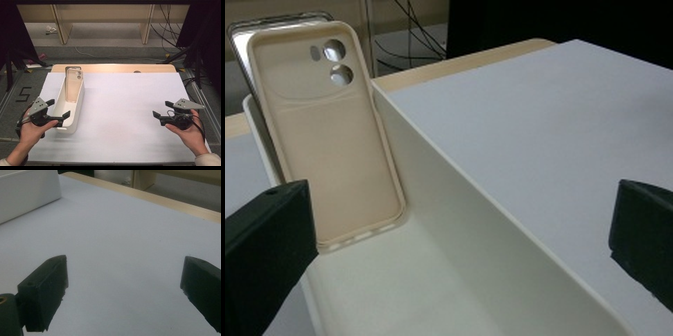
In this image, the depth of the bin at [477, 210] is roughly 0.17 m.
In this image, the depth of the beige phone case at [330, 132] is roughly 0.24 m.
In this image, the depth of the spot at [410, 67] is roughly 2.06 m.
In this image, the depth of the spot at [617, 143] is roughly 0.37 m.
In this image, the depth of the spot at [515, 184] is roughly 0.31 m.
In this image, the depth of the spot at [543, 296] is roughly 0.15 m.
The distance between the lens and the spot at [546, 129] is 0.39 m.
In terms of distance to the camera, between the spot at [485, 38] and the spot at [323, 228] the larger belongs to the spot at [485, 38].
